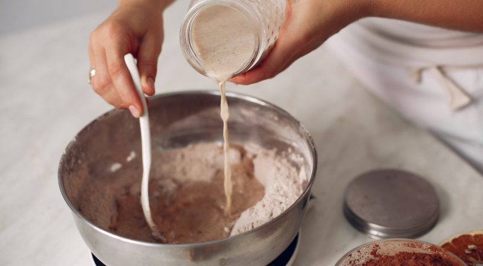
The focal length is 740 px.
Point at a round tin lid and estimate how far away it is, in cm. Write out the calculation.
Position in the image: (390, 204)
Edge pixels: (345, 199), (438, 209)
Span in the image = sqrt((438 - 345)^2 + (209 - 199)^2) = 94 px
True span: about 8.8 cm
Depth = focal length * true span / span in the image = 740 * 8.8 / 94 = 69.3 cm
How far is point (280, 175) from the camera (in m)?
0.72
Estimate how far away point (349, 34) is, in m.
0.87
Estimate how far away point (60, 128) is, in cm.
83.3
